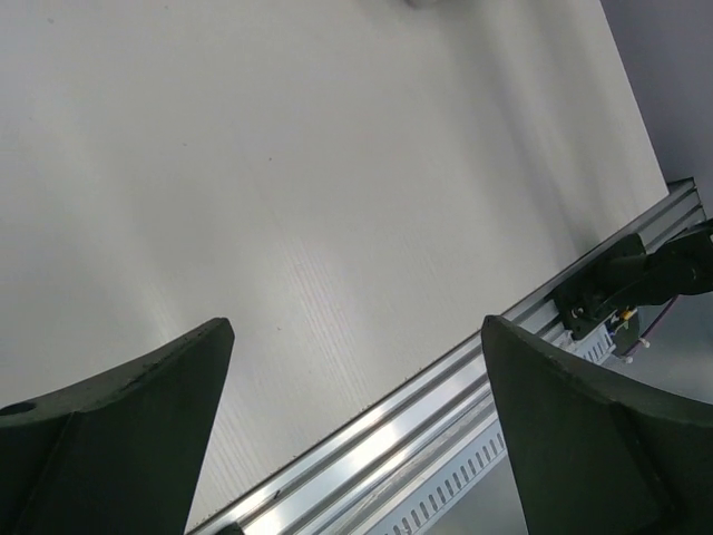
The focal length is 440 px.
The point at (358, 197) lies at roughly forty-one centimetres from the camera.
Along the optical axis, the point at (668, 223) is offset behind the point at (582, 244) by eleven centimetres.
From the lens, the point at (333, 172) is about forty centimetres away.
